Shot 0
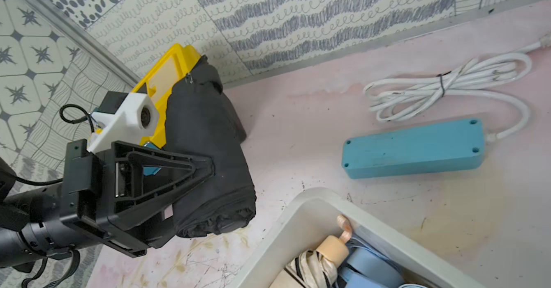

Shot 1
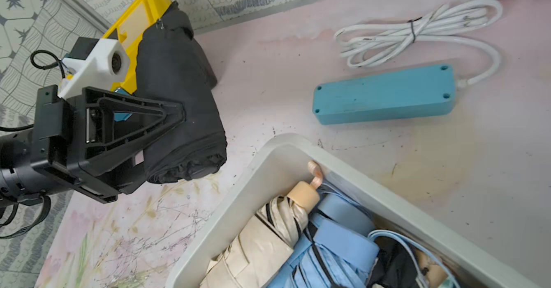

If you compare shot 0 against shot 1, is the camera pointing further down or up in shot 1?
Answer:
Down.
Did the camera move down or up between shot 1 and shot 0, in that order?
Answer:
Up.
